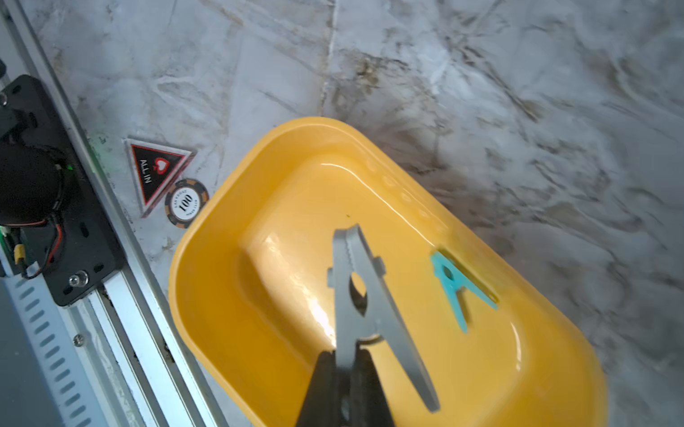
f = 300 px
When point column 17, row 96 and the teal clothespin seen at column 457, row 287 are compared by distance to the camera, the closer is the teal clothespin seen at column 457, row 287.
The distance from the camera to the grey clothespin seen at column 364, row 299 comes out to 8.7 centimetres.
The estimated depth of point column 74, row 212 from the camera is 27.1 centimetres.
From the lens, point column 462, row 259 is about 23.0 centimetres away.
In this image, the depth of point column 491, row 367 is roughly 22.8 centimetres.
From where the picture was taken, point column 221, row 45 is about 26.3 centimetres away.
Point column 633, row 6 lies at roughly 21.3 centimetres from the camera.
